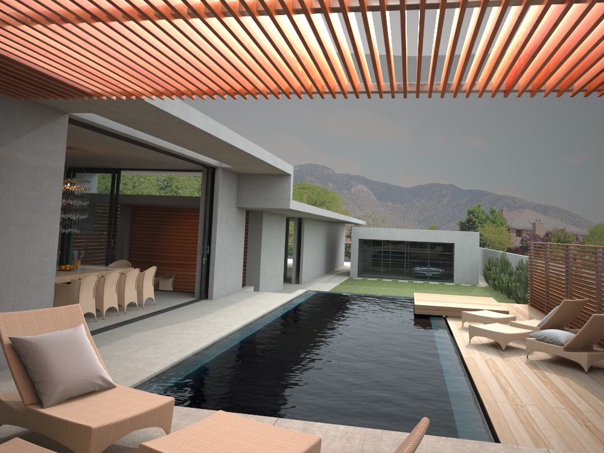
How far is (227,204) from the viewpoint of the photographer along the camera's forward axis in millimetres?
13909

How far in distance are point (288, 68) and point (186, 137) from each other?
4768 millimetres

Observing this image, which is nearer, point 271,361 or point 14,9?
point 14,9

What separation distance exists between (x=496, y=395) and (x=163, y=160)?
28.9ft

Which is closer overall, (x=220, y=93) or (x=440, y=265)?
(x=220, y=93)

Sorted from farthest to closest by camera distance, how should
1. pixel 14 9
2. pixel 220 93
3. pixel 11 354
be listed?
pixel 220 93 → pixel 11 354 → pixel 14 9

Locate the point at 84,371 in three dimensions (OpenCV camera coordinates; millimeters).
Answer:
(-1542, 1024, 3874)

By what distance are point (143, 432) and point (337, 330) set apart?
622 centimetres

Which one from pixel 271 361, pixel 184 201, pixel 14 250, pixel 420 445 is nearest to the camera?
pixel 420 445

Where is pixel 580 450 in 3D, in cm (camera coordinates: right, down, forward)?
(242, 194, 480)

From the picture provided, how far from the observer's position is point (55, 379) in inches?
145

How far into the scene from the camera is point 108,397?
12.7 ft

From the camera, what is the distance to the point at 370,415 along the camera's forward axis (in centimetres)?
547

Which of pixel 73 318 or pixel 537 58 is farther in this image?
pixel 73 318

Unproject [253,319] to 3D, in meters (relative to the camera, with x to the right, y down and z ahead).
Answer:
(-0.96, 1.83, 10.69)

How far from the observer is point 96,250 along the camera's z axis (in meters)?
14.7

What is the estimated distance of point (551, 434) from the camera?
16.9ft

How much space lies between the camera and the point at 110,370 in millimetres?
6643

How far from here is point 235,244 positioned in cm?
1465

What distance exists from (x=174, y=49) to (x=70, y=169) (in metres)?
12.4

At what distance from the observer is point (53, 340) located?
388cm

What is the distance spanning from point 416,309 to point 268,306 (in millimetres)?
3358

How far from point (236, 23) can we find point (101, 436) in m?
2.73
